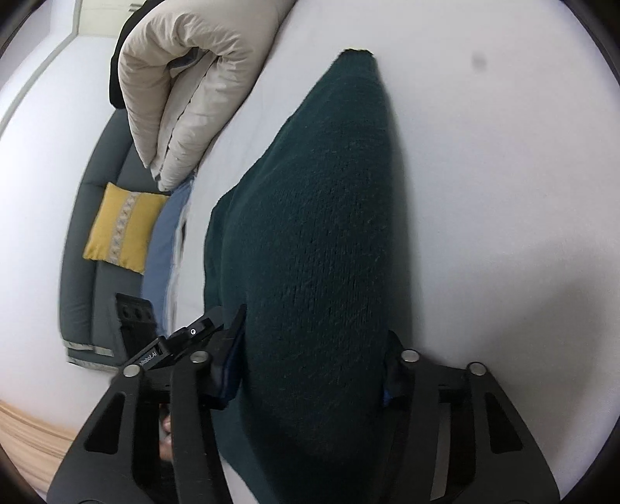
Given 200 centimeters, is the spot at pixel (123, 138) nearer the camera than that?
Yes.
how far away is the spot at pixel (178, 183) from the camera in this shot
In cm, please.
82.0 centimeters.
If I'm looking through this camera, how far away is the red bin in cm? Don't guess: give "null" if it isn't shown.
null
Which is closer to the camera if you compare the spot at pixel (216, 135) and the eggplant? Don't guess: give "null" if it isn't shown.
null
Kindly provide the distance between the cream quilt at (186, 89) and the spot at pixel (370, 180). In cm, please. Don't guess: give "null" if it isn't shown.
59.9 centimeters.
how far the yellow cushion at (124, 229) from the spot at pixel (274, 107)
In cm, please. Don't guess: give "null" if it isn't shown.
106.2 centimeters.
